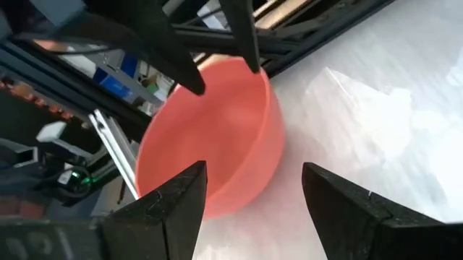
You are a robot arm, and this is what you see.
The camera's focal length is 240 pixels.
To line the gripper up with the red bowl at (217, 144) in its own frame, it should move 2.9 centimetres to the left and 5.0 centimetres down.
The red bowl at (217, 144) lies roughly 15.5 centimetres from the fingertips.
